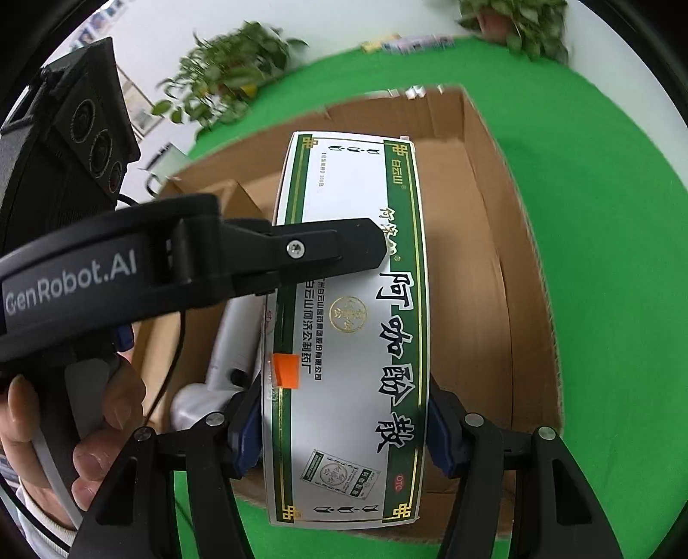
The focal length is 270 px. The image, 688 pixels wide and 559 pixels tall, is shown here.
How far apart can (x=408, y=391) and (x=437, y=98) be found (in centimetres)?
31.1

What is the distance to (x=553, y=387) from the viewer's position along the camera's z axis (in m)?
0.111

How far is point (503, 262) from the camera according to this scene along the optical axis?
20.0cm

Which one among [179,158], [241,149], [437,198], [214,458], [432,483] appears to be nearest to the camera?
[214,458]

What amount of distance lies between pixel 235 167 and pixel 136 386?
1.236 feet

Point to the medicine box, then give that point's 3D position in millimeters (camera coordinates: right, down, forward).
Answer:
(353, 326), at (4, 11, 107)

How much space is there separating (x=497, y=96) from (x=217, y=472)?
1.880 ft

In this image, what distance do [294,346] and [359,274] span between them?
40 mm

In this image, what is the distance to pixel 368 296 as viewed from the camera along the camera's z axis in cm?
11.1

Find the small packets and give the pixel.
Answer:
[409, 43]

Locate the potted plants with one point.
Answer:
(227, 72)

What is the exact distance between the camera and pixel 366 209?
0.401 ft

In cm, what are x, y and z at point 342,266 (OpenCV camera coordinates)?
(-0.1, -1.2, 9.7)

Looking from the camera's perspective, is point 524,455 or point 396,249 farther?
point 396,249

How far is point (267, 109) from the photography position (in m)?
0.571

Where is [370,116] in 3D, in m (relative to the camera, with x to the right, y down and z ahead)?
(0.033, -0.226, 0.273)

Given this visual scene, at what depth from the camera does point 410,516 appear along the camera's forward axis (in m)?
0.088

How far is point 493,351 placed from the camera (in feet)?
0.597

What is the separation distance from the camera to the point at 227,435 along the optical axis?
0.077 m

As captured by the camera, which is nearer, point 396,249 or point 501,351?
point 396,249
